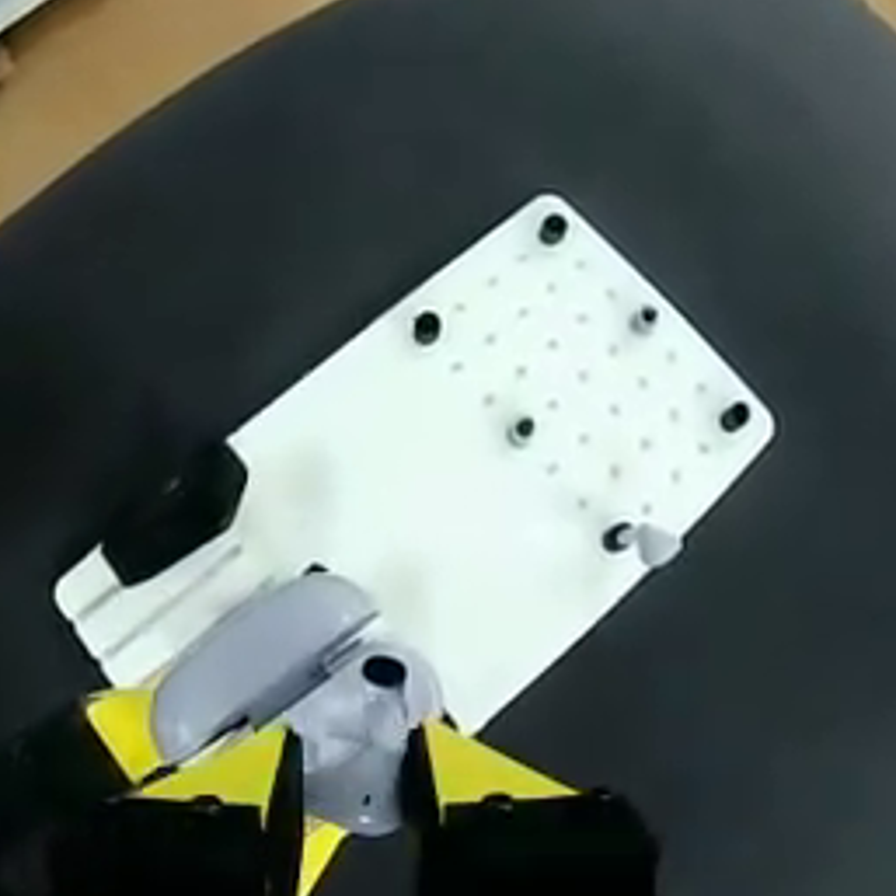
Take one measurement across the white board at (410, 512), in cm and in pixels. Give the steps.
Actual size ≈ 15.8 cm
Endpoints: (302, 382), (543, 672)
Size in the image = sqrt((543 - 302)^2 + (672 - 382)^2) = 377 px
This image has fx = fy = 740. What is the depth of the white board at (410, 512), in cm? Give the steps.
Depth = focal length * actual size / size in the image = 740 * 15.8 / 377 = 31.0 cm
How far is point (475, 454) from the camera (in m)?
0.31
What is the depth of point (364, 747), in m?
0.11
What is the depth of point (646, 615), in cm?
29.4
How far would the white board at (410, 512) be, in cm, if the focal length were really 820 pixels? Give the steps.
Depth = focal length * actual size / size in the image = 820 * 15.8 / 377 = 34.4 cm
